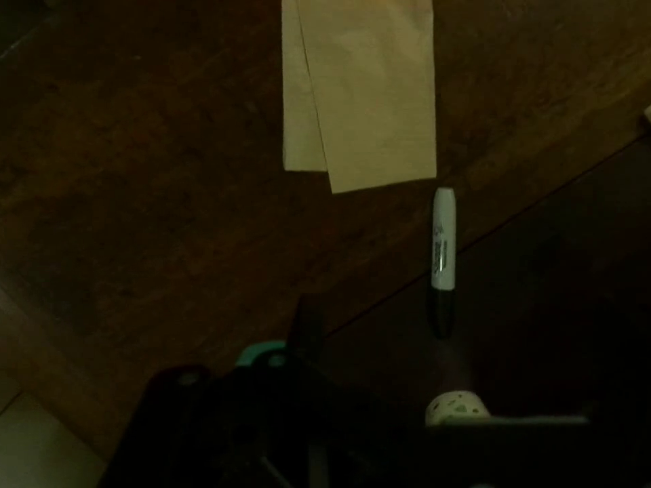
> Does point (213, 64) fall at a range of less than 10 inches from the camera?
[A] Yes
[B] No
B
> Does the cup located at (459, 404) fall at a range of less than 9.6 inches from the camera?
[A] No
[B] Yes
A
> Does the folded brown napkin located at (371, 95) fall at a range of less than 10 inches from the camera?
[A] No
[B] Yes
A
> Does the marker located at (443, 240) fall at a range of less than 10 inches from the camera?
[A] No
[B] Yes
A
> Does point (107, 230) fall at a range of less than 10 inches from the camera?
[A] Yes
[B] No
B
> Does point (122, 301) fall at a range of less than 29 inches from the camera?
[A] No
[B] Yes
B
